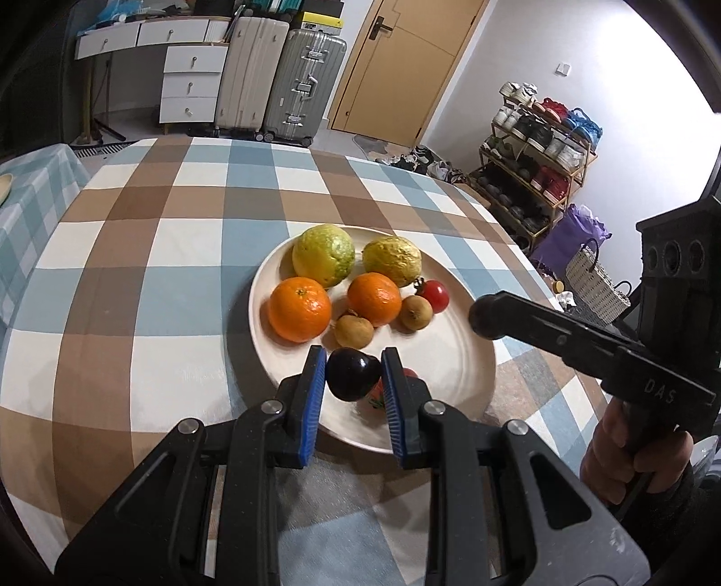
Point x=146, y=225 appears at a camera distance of 0.8 feet.
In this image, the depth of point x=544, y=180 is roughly 4.5 feet.
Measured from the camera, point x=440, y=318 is 0.9 feet away.
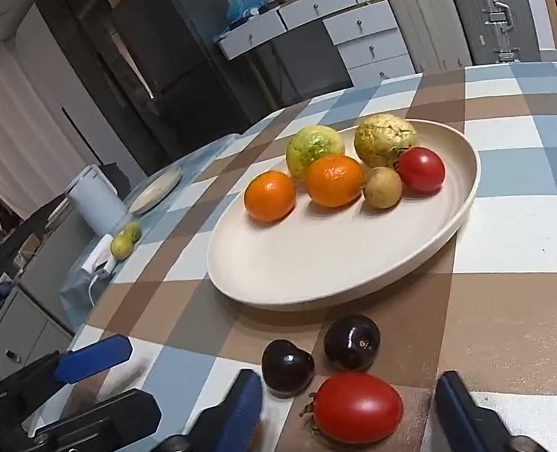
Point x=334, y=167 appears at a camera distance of 0.8 feet.
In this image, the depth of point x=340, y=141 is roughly 0.9 feet.
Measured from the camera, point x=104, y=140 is 10.6 feet away.
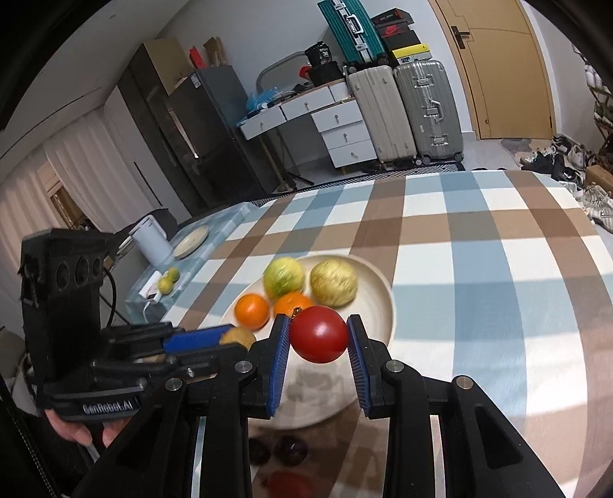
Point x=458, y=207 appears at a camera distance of 1.0 feet.
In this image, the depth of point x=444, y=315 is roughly 0.6 feet.
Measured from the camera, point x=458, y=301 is 0.6 feet away.
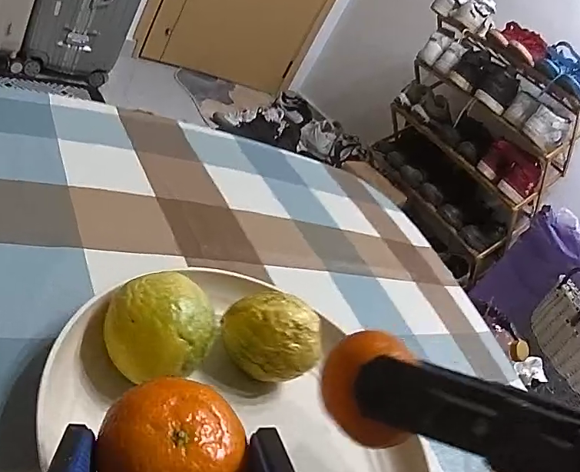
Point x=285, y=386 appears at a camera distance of 0.9 feet.
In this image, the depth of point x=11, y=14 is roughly 4.5 feet.
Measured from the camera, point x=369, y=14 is 9.0 feet away.
